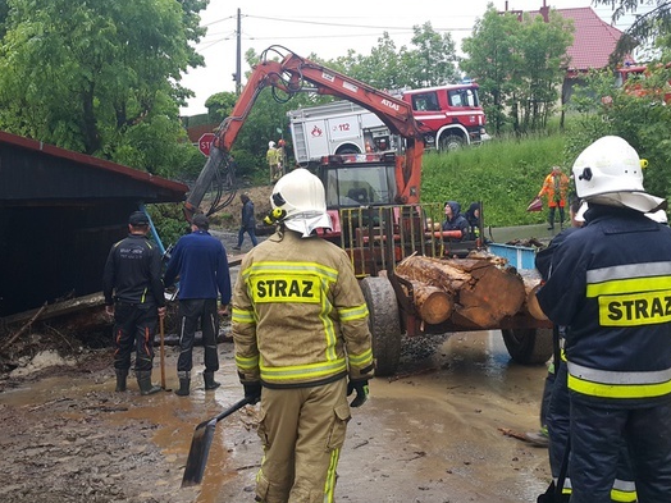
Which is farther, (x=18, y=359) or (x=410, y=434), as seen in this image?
(x=18, y=359)

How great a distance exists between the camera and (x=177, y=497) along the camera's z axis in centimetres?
498

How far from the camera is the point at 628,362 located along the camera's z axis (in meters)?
3.27

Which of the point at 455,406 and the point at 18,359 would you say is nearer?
the point at 455,406

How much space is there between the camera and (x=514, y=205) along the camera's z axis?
2189 cm

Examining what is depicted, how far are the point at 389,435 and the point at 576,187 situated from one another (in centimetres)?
320

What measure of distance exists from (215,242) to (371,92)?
6939 millimetres

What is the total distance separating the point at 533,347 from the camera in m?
8.07

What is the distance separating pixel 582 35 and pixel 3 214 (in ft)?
116

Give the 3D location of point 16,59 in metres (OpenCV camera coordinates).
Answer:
(-5.38, -3.24, 12.67)

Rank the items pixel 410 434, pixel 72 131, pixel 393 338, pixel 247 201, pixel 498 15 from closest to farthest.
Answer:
pixel 410 434
pixel 393 338
pixel 72 131
pixel 247 201
pixel 498 15

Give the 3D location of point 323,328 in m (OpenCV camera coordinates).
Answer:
(-0.06, 0.39, 3.80)

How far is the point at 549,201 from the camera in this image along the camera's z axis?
17.7 meters

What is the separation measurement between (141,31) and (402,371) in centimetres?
840

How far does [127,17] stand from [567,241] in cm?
1143

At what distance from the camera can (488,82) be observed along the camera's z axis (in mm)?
28167

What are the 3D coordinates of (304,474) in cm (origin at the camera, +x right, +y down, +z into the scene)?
(-15, 109, 365)

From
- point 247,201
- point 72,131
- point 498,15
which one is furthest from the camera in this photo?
point 498,15

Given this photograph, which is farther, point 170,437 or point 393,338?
point 393,338

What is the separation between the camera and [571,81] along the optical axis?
3117 cm

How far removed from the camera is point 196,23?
2028 centimetres

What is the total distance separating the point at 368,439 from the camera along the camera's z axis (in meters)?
6.02

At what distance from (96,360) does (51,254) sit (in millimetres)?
2009
